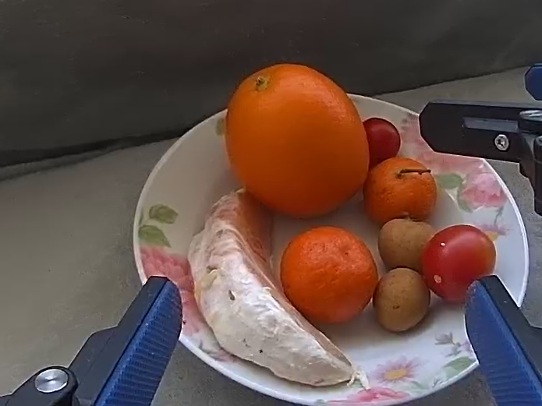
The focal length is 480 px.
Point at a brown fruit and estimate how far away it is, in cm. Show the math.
Pixel: (400, 298)
Endpoints: (373, 300), (430, 300)
Apparent size = 430 - 373 = 57 px
Actual size ≈ 2.4 cm
Distance from the camera = focal length * actual size / apparent size = 480 * 2.4 / 57 = 20.2 cm
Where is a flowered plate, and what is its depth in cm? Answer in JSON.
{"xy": [400, 368], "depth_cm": 16.8}
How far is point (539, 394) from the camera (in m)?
0.070
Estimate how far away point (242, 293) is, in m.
0.160
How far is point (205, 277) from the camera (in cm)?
17.3
